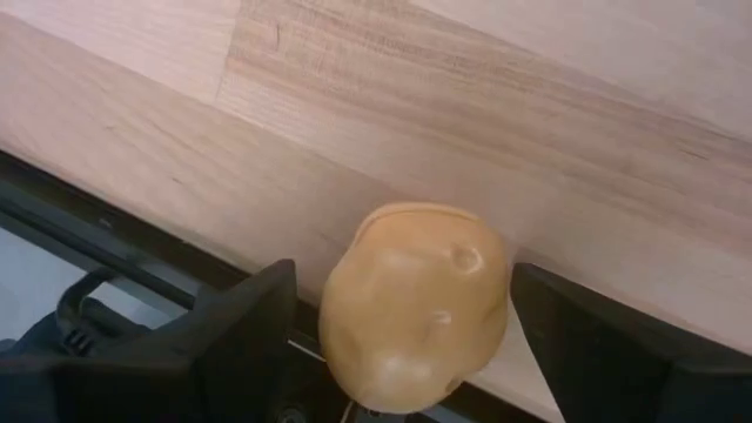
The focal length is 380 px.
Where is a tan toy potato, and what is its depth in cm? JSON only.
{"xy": [414, 321], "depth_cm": 8.0}
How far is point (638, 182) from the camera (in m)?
0.10
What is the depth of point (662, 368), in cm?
5.7
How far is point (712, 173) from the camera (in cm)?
9.2
